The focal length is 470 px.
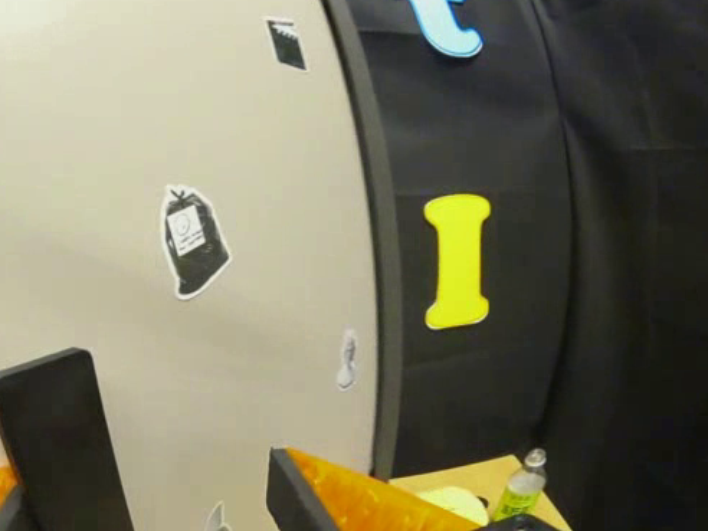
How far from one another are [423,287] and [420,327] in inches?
3.64

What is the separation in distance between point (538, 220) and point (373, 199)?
0.738 m

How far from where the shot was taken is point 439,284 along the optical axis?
94.9 cm

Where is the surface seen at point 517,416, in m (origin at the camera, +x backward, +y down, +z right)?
(-1.071, 0.402, 0.439)

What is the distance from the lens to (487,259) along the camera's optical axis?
97.0cm

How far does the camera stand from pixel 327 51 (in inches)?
13.03

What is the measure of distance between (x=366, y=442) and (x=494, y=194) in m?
0.713

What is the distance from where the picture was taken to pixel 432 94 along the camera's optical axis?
88.2 cm

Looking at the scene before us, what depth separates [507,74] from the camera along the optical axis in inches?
36.22

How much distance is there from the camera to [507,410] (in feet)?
3.475

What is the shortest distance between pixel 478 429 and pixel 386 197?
2.893 ft

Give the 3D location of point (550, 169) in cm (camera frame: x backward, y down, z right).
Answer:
(-97.6, -22.9, 46.1)

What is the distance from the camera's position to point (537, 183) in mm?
972

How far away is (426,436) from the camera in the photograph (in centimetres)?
100.9

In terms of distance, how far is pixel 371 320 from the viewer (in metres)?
0.372

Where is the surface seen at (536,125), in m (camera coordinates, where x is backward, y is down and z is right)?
(-0.952, -0.329, 0.432)

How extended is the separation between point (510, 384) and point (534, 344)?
4.57 inches

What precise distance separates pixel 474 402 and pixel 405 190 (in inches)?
21.79
